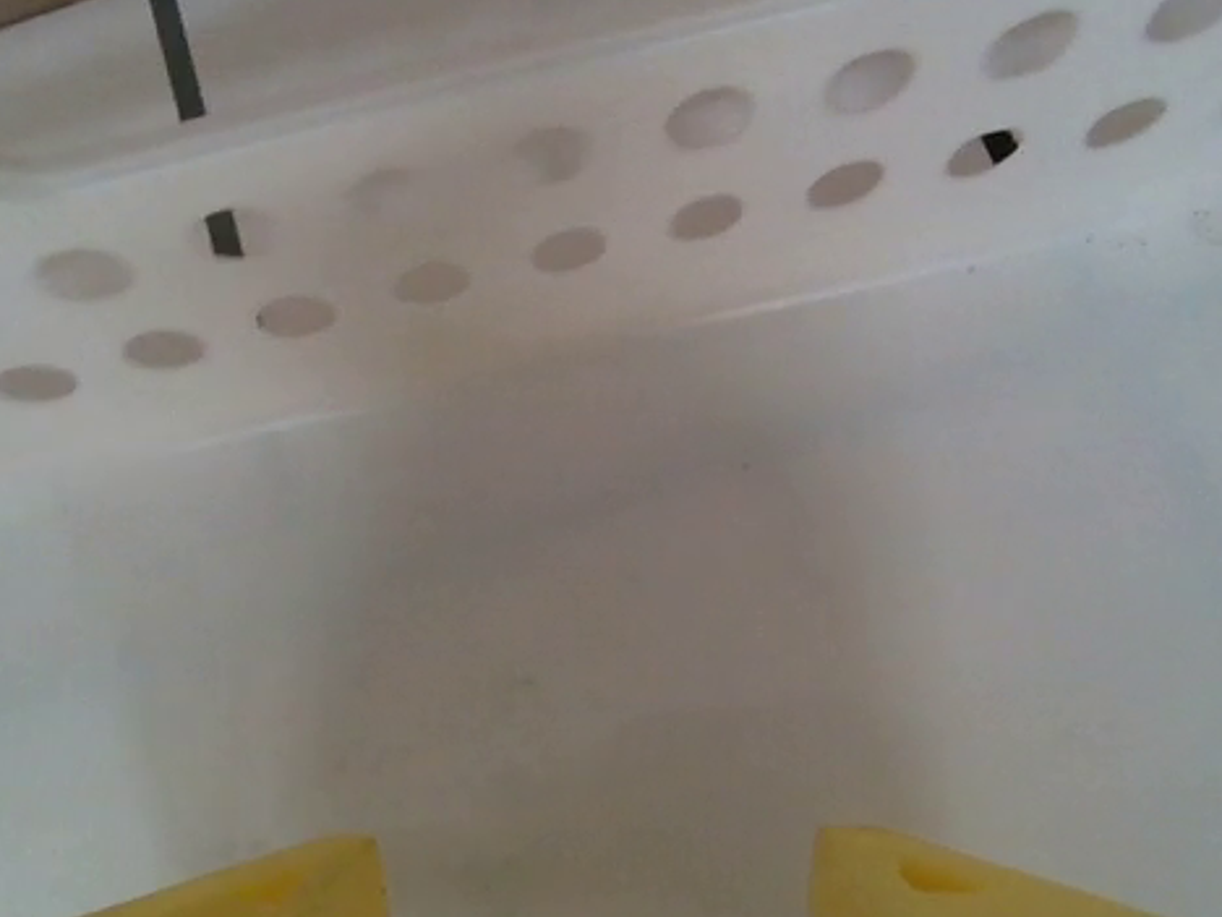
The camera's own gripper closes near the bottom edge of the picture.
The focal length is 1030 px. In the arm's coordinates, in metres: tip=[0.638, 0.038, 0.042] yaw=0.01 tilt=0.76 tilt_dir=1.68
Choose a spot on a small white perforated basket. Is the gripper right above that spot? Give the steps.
Small white perforated basket: at (523, 286)
Where the gripper would land: (610, 875)
Error right in the image ~ -0.006 m
Error up in the image ~ 0.057 m
Image right, in the arm's axes = (cos(yaw), sin(yaw)) = (cos(0.01), sin(0.01)) = (1.000, 0.010)
Image up, in the arm's axes = (-sin(yaw), cos(yaw)) = (-0.010, 1.000)
Move = error right * image right + error up * image up = -0.006 * (1.000, 0.010) + 0.057 * (-0.010, 1.000) = (-0.007, 0.057) m
New position = tip + move = (0.638, 0.038) + (-0.007, 0.057) = (0.631, 0.095) m
Distance to move = sqrt((-0.007)**2 + 0.057**2) = 0.057 m
Lined up (within 0.02 m)? 0.057 >= 0.02, so no
